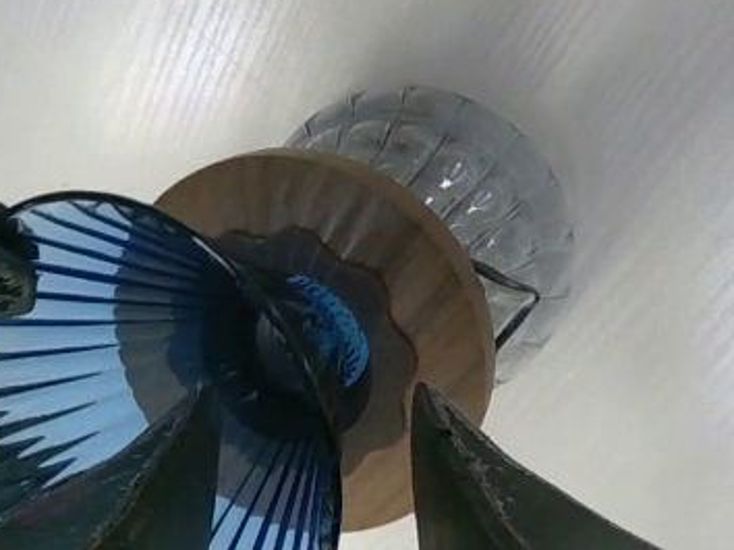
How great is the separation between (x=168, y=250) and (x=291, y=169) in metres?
0.033

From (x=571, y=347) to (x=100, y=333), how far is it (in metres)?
0.167

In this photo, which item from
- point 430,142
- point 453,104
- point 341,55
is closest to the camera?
point 430,142

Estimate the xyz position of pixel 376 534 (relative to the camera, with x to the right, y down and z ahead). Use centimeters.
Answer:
(0.4, 10.9, 33.9)

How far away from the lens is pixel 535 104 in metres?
0.264

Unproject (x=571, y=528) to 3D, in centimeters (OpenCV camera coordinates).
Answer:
(2.1, 2.6, 8.4)

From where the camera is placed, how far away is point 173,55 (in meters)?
0.303

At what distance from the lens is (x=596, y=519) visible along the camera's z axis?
88 millimetres

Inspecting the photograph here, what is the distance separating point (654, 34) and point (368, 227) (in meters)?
0.124

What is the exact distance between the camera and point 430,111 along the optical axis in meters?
0.253

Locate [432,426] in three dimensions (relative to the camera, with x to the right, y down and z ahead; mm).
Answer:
(9, 22, 119)

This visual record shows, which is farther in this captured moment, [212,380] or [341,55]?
[341,55]

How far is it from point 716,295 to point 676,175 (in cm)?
4.1

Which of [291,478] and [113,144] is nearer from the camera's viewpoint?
[291,478]

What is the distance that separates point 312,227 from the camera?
0.607ft

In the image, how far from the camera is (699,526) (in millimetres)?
288

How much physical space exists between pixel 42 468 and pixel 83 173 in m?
0.184

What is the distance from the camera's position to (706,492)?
284mm

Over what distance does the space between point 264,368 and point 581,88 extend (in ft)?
0.436

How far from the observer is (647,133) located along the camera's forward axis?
25.6 centimetres

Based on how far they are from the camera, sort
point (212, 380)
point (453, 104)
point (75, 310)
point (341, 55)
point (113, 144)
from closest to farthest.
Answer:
point (75, 310)
point (212, 380)
point (453, 104)
point (341, 55)
point (113, 144)

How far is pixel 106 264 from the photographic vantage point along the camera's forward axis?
174 mm

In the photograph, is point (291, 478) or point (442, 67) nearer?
point (291, 478)
